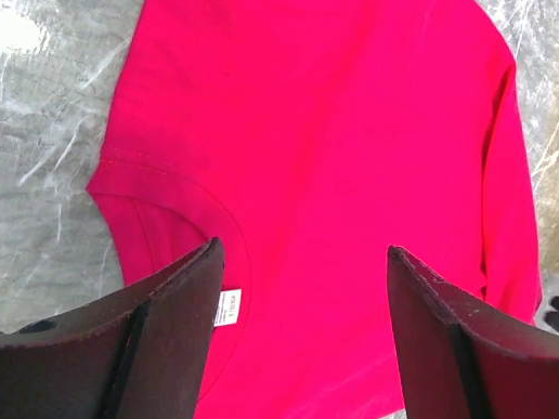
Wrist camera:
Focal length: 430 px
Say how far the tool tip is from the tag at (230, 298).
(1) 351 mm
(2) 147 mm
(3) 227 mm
(2)

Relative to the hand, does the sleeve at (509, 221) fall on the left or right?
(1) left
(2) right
(2)

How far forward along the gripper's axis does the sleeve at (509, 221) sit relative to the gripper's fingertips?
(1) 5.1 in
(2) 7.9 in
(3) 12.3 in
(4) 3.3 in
(2)

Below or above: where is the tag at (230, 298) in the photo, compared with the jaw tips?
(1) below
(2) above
(1)

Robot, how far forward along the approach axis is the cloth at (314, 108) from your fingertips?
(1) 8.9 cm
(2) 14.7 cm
(2)

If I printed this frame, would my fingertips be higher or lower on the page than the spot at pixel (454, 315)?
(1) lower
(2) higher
(2)

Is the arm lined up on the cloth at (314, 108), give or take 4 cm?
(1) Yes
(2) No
(2)

